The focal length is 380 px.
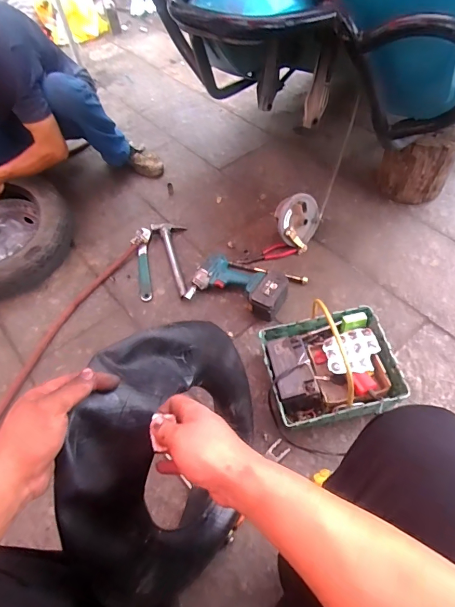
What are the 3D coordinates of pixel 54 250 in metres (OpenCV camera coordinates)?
(-0.546, -0.166, 1.190)

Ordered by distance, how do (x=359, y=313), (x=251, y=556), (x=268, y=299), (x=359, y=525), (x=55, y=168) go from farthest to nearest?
(x=55, y=168)
(x=268, y=299)
(x=359, y=313)
(x=251, y=556)
(x=359, y=525)

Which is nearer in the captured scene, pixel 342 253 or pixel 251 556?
pixel 251 556

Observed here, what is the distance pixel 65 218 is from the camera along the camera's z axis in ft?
4.091

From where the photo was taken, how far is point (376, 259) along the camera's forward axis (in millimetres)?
1140

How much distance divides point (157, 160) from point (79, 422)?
128.2cm

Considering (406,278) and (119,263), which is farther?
(119,263)

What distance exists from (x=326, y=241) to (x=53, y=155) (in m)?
1.017

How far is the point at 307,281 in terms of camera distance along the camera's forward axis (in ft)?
3.623

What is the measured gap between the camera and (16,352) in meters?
1.109

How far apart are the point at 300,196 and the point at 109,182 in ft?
2.603

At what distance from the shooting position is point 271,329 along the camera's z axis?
3.014ft

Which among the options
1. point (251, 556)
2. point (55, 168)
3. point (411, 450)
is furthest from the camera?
point (55, 168)

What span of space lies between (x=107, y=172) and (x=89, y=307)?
27.31 inches

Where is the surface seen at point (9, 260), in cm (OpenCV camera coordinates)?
(-64.8, -12.7, 112.0)

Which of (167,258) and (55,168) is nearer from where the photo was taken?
(167,258)

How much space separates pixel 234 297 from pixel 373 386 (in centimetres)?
44.9

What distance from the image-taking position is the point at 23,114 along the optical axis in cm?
117.3

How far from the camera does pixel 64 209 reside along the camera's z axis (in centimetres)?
125.9

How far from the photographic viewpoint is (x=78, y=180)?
1.424m

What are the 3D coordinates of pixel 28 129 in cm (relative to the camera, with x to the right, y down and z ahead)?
(-64.6, -56.5, 122.5)

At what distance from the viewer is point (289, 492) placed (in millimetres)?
327

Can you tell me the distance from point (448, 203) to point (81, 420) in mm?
1344
